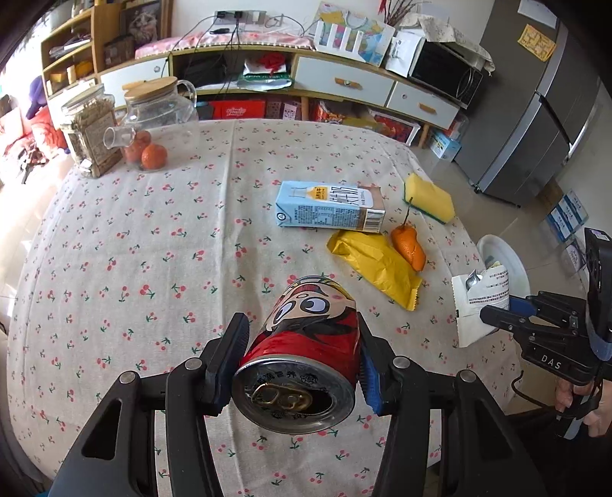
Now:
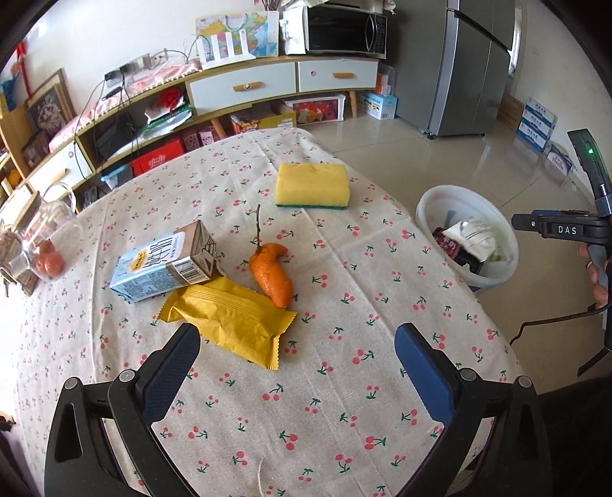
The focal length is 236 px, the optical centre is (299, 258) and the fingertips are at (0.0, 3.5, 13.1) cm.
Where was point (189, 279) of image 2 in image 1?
[366, 226]
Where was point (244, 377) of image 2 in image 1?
[385, 312]
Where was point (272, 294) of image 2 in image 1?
[414, 261]
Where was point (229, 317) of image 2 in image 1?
[391, 264]
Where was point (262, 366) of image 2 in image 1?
[403, 306]
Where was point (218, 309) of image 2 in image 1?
[384, 256]
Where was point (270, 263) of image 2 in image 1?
[414, 239]
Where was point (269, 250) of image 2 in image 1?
[413, 230]
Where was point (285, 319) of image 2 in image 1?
[417, 280]
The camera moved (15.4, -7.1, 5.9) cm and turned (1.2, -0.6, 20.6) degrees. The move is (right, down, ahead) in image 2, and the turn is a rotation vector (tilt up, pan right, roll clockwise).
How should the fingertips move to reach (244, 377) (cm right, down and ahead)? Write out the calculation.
Same point in image 1: (385, 312)
Lens distortion: too large to triangulate
Estimated depth: about 17.0 cm
Right of the camera: about -4.5 cm
Down from the camera: about 9.7 cm
From the fingertips = (right, down, depth) - fingertips = (-4.5, 9.7, 17.0) - (0.0, 3.5, 13.1) = (-4.5, 6.2, 3.9) cm
Between the fingers? no
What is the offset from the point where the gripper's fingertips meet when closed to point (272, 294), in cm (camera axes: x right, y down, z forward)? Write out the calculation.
Same point in image 1: (414, 261)
Lens distortion: too large to triangulate
Estimated depth: about 19.3 cm
Right of the camera = (x - centre x) * depth / focal length = (272 - 299) * 19.3 / 236 = -2.2 cm
Down from the camera = (y - centre y) * depth / focal length = (294 - 258) * 19.3 / 236 = 2.9 cm
From the fingertips = (right, down, depth) - fingertips = (-2.2, 2.9, 19.3) - (0.0, 3.5, 13.1) = (-2.2, -0.6, 6.2) cm
Between the fingers? no
